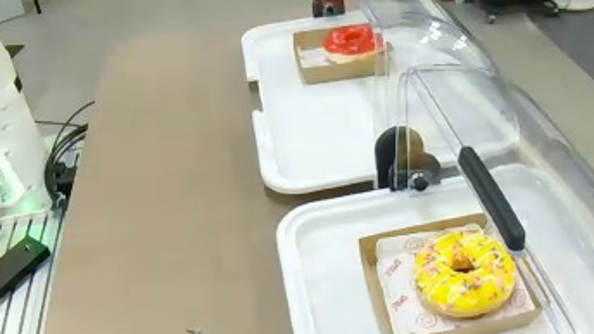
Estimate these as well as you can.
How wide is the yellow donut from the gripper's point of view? Roughly 91 mm
